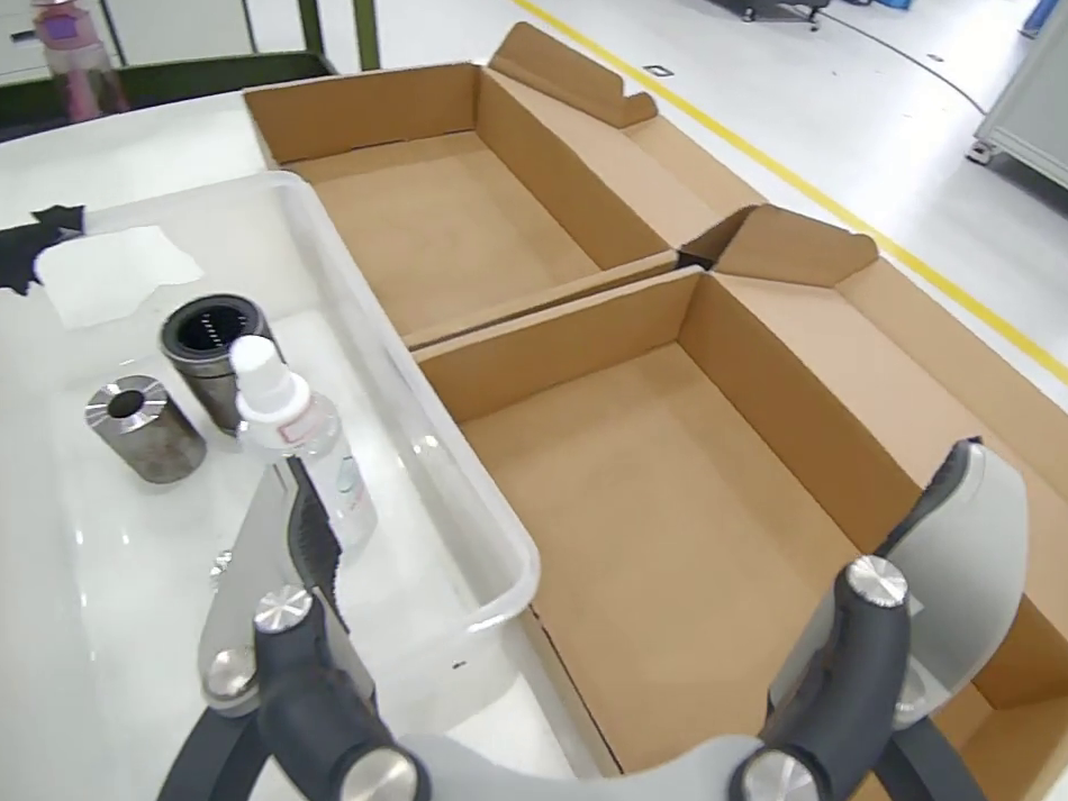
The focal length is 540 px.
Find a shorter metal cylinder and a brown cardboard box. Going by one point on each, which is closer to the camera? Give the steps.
Shorter metal cylinder: pixel (135, 418), depth ≈ 26.7 cm
Brown cardboard box: pixel (495, 191), depth ≈ 50.5 cm
Comparison: 26.7 < 50.5
Closer to the camera: shorter metal cylinder
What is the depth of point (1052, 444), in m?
0.426
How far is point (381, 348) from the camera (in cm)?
26.7
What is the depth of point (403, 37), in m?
2.125
